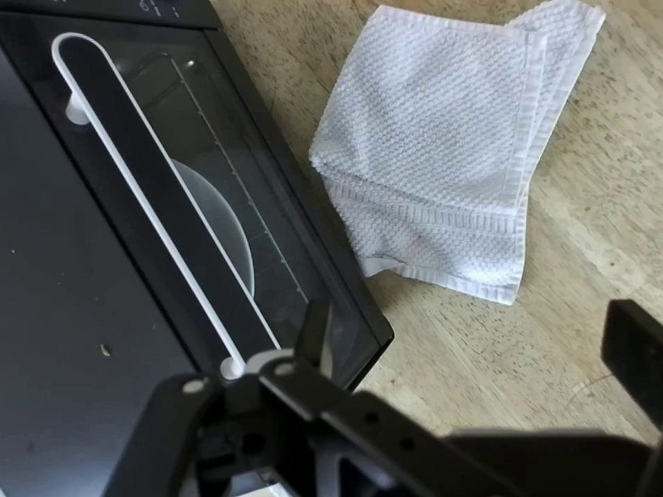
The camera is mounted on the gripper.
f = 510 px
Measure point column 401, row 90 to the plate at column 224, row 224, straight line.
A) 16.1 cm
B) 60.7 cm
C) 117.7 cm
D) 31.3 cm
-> A) 16.1 cm
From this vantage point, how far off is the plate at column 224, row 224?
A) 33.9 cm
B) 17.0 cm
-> A) 33.9 cm
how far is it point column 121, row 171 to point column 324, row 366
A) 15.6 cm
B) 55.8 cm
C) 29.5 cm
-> A) 15.6 cm
